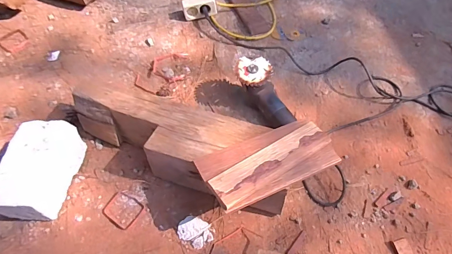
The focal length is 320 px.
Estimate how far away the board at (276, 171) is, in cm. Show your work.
Endpoints: (207, 186), (330, 138)
Actual size ≈ 26.2 cm
Size in the image = √((330 − 207)² + (186 − 138)²) = 132 px
Depth = focal length × actual size ÷ size in the image = 320 × 26.2 ÷ 132 = 63.5 cm
